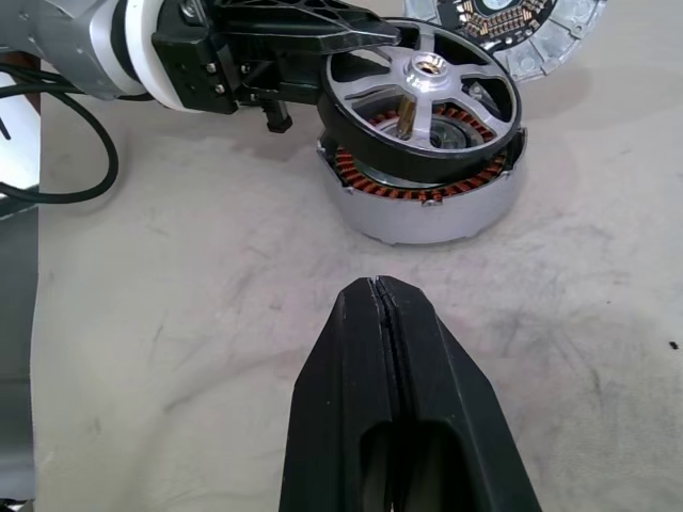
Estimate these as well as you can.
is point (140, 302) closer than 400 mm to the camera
Yes.
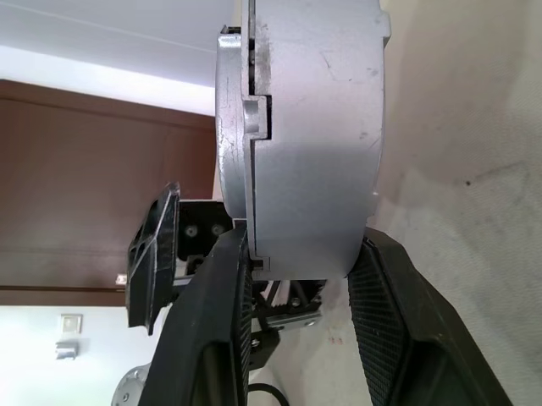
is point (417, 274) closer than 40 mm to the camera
No.
